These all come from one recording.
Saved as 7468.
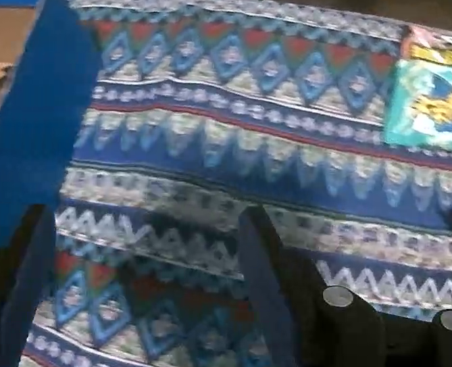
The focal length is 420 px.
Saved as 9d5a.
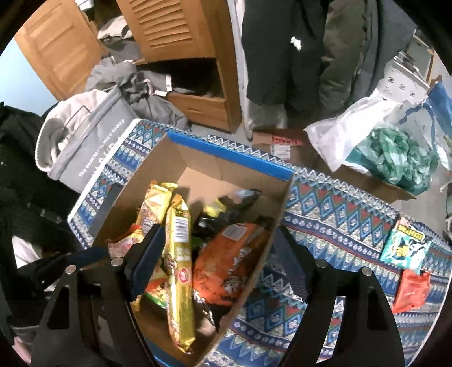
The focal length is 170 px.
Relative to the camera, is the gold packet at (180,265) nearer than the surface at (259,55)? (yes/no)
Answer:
yes
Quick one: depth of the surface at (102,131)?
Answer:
approx. 42.6 cm
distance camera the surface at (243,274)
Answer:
approx. 18.9 cm
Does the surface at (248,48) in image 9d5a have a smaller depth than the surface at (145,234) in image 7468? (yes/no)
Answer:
no
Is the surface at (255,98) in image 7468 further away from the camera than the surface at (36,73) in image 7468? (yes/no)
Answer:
yes
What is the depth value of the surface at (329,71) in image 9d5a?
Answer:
approx. 27.0 cm
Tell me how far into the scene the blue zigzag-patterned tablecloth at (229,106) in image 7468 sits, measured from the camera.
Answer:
approx. 30.7 cm
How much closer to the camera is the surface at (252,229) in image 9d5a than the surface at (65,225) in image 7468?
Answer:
9.2 cm
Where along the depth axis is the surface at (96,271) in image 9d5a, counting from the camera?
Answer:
approx. 6.3 cm
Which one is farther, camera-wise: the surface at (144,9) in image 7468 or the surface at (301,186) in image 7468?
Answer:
the surface at (144,9) in image 7468
